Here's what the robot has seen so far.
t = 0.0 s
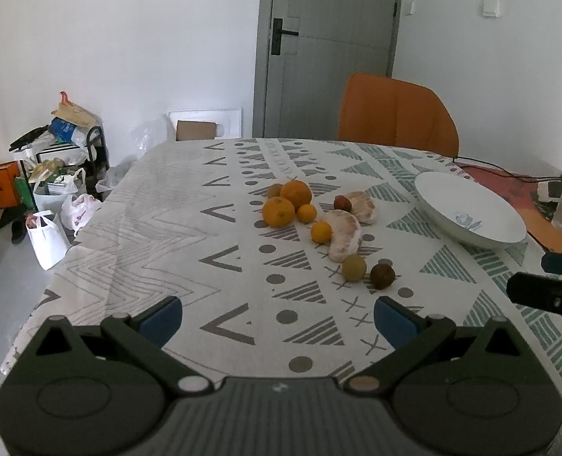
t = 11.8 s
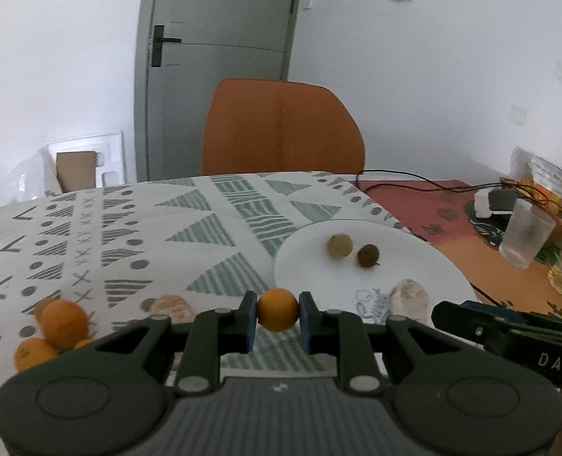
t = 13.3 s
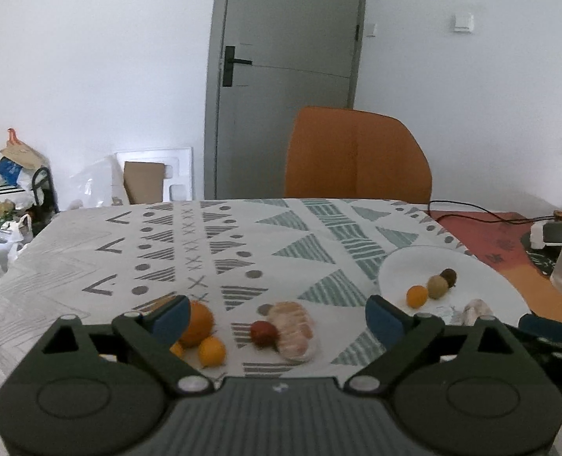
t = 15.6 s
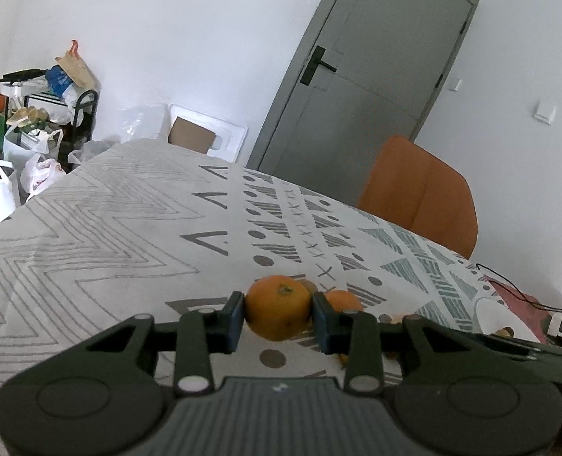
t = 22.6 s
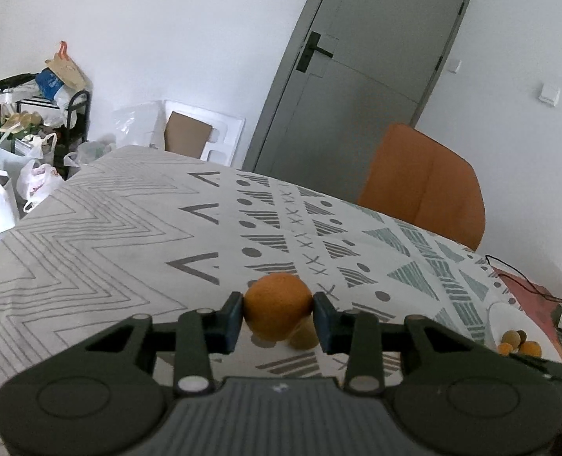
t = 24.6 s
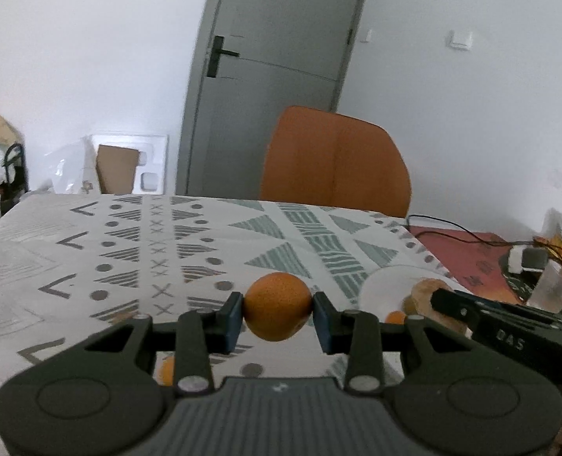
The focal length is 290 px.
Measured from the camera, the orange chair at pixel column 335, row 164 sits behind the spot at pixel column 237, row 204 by 0.332m.
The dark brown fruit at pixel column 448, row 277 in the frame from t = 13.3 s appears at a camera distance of 0.318m.
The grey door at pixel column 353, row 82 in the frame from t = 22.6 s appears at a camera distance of 1.426m.
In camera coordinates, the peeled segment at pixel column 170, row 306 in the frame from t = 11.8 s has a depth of 0.218m.
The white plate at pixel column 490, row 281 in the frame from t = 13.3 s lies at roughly 0.304m from the camera.
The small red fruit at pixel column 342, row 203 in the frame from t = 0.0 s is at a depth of 0.378m.
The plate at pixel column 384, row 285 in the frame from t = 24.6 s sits 0.312m from the camera.
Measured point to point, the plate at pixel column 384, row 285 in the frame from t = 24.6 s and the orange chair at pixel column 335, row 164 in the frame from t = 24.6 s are 0.547m apart.
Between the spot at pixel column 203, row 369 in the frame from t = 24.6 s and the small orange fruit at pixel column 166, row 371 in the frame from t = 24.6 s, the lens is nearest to the spot at pixel column 203, row 369 in the frame from t = 24.6 s.
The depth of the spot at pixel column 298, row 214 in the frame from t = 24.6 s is 0.486m.
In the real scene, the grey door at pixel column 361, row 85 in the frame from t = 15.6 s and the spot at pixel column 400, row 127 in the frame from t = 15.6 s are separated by 0.359m, point to point.
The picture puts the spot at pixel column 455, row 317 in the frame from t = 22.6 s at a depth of 0.296m.
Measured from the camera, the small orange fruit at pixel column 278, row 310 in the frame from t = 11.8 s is 0.130m away.
